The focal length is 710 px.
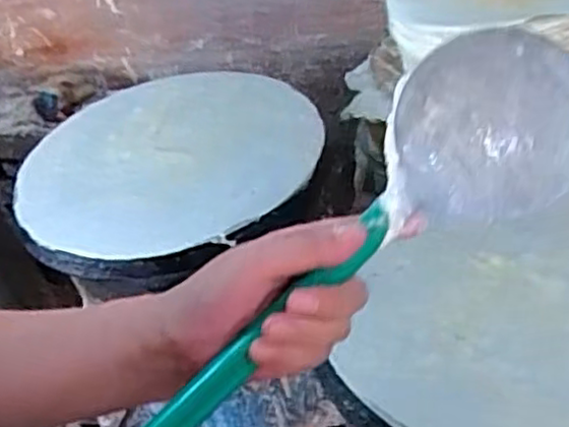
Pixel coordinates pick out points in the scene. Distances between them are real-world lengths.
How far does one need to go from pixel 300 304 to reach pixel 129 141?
2.075 feet

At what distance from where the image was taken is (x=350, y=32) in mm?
1466

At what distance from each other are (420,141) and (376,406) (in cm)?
25.8

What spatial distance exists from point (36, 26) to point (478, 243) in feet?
3.560

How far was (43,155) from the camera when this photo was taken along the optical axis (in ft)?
3.179

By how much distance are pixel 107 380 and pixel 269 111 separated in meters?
0.630

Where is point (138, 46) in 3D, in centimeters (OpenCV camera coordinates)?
(-28.5, -32.9, 145.8)

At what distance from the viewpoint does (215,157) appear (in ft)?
2.895

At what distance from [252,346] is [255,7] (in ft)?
3.874

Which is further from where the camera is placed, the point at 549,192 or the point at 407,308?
the point at 407,308

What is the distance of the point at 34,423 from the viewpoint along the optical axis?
1.302 ft

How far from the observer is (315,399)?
3.338 feet

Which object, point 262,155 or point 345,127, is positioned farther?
point 345,127

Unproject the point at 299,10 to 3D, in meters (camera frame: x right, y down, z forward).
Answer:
(0.032, -0.402, 1.434)

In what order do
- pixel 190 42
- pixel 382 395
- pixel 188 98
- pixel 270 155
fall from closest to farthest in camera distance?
pixel 382 395
pixel 270 155
pixel 188 98
pixel 190 42

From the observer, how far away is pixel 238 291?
355mm

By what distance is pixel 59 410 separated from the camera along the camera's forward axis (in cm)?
39.0

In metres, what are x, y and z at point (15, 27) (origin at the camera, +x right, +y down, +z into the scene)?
(-0.512, -0.354, 1.440)

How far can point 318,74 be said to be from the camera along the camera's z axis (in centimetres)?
153.1

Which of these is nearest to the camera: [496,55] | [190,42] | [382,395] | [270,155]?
[496,55]

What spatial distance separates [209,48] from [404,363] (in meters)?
1.040

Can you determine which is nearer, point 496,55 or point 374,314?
point 496,55

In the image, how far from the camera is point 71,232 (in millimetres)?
809
